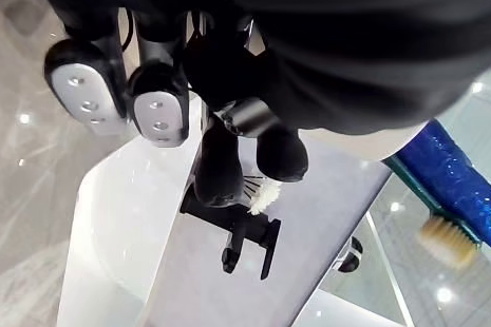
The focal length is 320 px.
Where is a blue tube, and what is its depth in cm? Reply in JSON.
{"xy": [444, 169], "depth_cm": 13.8}
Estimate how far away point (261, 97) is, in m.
0.080
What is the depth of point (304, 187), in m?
0.595
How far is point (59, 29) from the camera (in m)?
0.105
